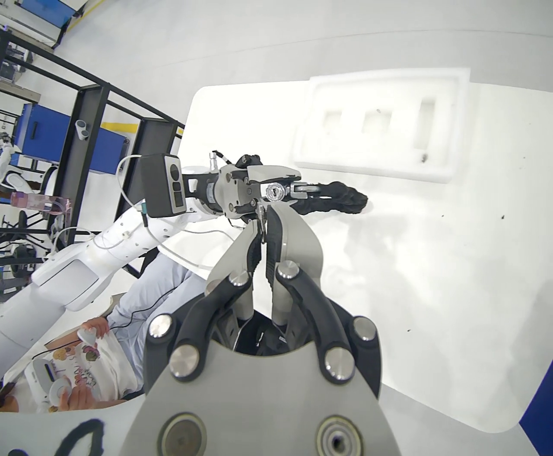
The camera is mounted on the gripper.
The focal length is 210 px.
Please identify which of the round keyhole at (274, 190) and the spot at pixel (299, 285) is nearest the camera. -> the spot at pixel (299, 285)
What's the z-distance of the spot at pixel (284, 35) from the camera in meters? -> 1.274 m
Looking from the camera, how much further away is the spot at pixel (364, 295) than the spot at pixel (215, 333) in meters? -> 0.349 m
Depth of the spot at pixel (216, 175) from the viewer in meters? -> 0.321 m
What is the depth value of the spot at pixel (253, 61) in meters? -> 1.365 m
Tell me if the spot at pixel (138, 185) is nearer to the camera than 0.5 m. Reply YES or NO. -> NO
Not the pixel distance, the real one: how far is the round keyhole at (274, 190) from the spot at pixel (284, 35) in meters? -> 1.576 m
